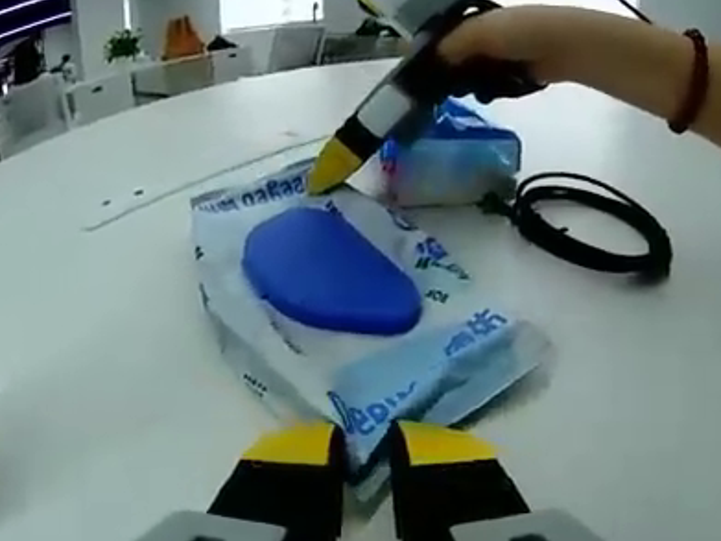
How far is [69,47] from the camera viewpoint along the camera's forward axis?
3.213m

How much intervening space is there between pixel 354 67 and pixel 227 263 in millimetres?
1003

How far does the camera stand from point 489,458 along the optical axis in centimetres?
8.4

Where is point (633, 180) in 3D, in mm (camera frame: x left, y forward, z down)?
(-301, 347, -94)

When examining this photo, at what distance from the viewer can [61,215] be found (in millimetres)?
306

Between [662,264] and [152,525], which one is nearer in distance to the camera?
[152,525]

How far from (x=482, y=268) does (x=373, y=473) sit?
0.148m

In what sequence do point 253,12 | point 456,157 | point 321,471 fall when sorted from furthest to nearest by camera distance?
1. point 253,12
2. point 456,157
3. point 321,471

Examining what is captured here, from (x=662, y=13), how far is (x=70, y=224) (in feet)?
8.153

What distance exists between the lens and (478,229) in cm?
26.4

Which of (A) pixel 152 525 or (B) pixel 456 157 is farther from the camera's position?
(B) pixel 456 157

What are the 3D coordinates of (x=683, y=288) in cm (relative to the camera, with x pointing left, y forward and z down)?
(-21.7, 19.8, 1.8)

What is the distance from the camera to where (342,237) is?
22.1 cm

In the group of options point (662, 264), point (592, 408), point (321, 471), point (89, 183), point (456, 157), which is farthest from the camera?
point (89, 183)

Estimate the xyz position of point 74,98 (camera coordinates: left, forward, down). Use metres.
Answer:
(1.809, 1.784, -1.018)

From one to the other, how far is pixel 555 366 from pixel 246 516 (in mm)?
150

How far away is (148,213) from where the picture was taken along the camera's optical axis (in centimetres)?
29.7

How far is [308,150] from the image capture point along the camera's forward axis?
0.406 m

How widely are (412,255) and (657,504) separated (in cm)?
17.5

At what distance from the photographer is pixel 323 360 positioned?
158mm

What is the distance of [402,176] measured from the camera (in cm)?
27.4

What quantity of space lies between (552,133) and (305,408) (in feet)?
1.634

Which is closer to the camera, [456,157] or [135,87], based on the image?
[456,157]
